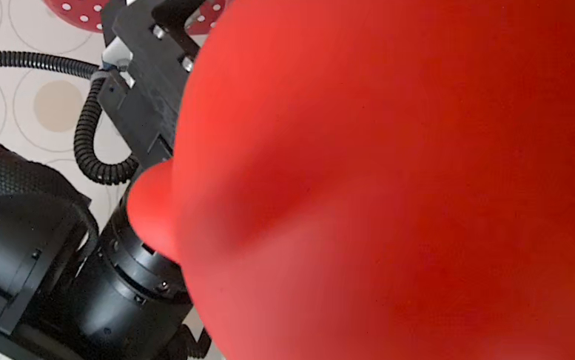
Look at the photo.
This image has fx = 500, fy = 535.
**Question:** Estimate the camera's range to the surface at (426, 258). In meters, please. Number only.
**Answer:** 0.087

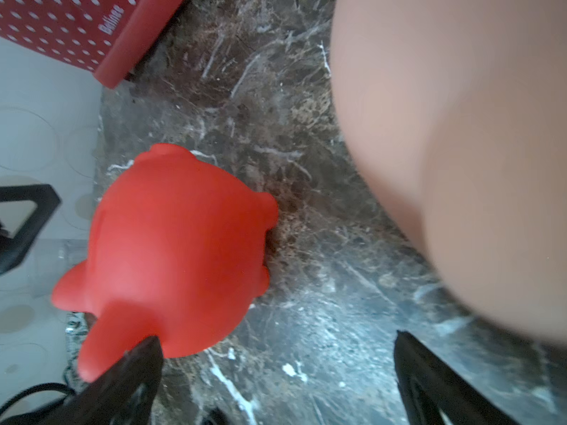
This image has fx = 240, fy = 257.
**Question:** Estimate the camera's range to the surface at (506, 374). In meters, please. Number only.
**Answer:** 0.104

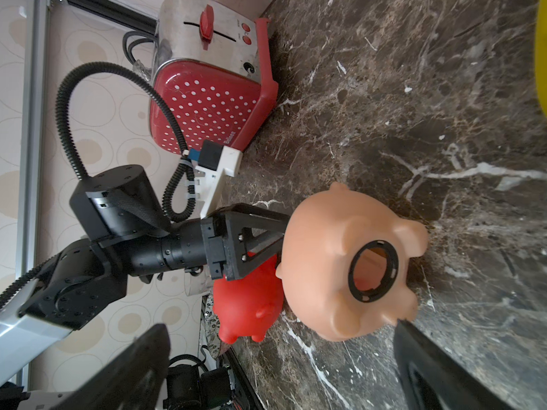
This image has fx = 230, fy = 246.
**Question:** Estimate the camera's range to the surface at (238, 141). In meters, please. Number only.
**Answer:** 0.482

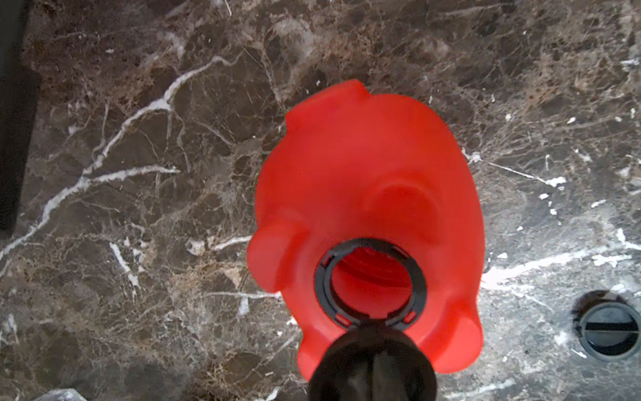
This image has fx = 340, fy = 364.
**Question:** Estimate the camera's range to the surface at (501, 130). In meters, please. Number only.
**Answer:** 0.185

